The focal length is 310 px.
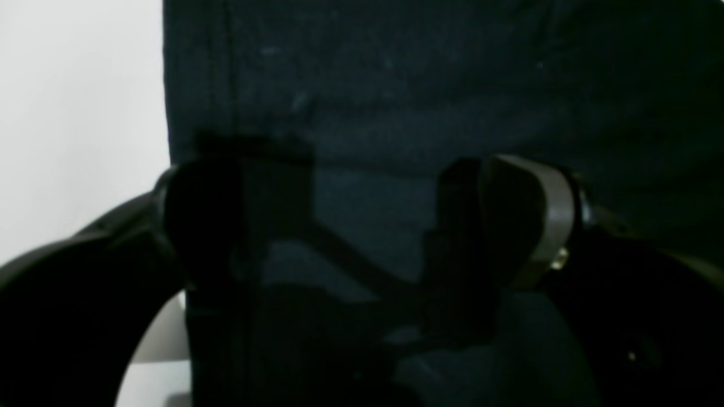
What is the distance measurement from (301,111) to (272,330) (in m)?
0.075

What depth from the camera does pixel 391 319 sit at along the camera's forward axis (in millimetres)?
113

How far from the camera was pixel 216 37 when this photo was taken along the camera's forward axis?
9.4 cm

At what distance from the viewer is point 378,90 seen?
10.3 cm

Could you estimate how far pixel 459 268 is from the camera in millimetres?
114

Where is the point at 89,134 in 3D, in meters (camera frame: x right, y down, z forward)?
(-0.102, -0.026, 0.111)

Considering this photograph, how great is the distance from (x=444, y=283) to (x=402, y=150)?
5.1 centimetres

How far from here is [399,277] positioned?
112 mm

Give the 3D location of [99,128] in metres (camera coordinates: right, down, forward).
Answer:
(-0.099, -0.029, 0.111)

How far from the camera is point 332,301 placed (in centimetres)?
10.9

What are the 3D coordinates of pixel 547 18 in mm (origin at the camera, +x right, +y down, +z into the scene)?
(68, -72, 116)

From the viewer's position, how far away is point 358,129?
0.340ft

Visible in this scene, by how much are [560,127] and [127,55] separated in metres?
0.158

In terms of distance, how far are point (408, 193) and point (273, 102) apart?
2.13 inches

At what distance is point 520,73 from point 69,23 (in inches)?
6.23

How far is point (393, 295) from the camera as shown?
0.367ft

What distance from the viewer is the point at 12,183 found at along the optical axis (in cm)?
11.1

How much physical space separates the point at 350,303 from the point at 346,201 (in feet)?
0.120
